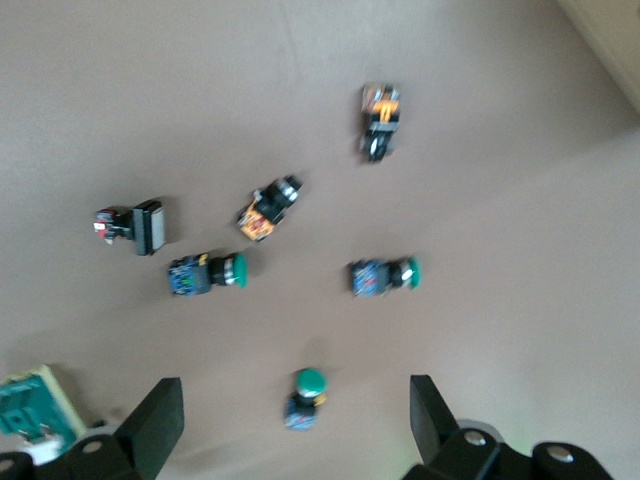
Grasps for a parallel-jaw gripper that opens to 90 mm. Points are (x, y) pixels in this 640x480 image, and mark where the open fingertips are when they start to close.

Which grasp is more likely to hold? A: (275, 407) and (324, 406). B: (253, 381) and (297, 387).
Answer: A

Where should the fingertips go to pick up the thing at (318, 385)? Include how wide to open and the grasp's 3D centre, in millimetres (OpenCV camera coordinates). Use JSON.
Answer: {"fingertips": [[285, 392], [330, 397]], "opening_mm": 62, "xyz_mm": [-19, 203, 510]}

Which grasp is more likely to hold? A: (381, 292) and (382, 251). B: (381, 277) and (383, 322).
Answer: A

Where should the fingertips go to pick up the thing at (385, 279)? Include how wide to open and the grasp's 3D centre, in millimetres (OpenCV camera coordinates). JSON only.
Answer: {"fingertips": [[377, 247], [379, 296]], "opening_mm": 64, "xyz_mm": [67, 37, 464]}

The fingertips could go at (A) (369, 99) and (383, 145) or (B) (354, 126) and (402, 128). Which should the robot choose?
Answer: B

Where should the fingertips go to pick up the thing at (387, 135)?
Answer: [[377, 166], [382, 78]]

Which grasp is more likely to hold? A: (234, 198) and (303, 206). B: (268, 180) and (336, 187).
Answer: A

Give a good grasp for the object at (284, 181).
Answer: [[247, 184], [290, 219]]

